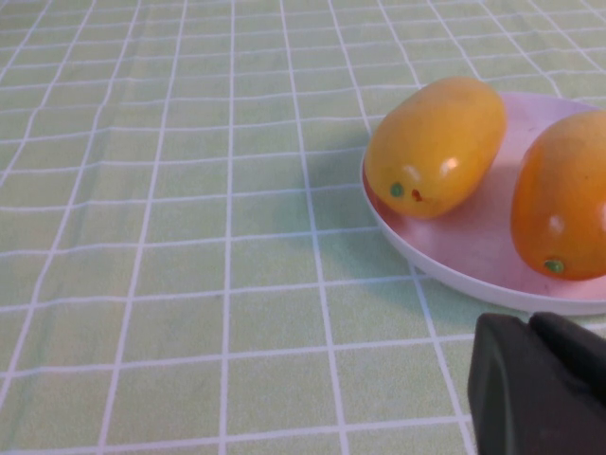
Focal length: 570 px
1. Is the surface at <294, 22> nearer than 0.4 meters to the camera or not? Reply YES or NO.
NO.
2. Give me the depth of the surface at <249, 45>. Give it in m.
0.501 meters.
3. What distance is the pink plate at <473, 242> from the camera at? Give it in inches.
11.8 inches.
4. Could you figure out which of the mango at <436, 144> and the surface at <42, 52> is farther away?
The surface at <42, 52>.
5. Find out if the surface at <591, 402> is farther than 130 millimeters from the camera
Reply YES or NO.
NO.
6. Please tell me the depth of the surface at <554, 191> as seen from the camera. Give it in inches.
9.7 inches.
